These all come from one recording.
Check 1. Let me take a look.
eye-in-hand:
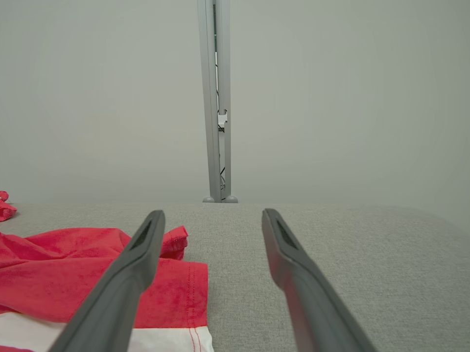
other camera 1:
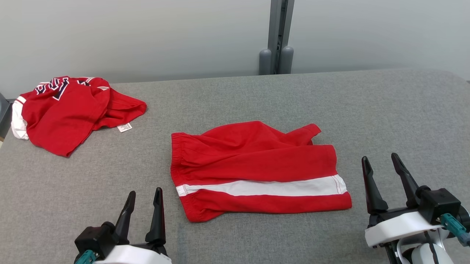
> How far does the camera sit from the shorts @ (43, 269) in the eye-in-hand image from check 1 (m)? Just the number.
0.204
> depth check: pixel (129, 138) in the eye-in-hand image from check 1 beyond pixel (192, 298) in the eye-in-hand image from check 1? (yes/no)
Yes
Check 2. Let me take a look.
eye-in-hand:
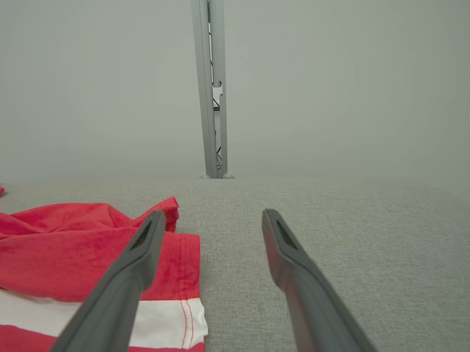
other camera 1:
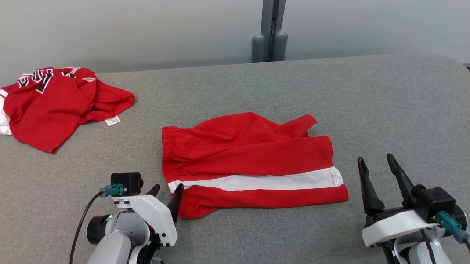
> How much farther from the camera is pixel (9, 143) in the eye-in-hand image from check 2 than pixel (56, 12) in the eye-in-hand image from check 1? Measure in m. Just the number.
0.111
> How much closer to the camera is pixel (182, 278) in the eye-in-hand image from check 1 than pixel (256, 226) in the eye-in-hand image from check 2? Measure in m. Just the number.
0.082
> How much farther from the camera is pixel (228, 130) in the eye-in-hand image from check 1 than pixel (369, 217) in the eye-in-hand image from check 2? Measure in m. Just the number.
0.366
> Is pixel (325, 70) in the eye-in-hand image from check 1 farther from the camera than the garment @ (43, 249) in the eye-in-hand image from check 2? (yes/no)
Yes
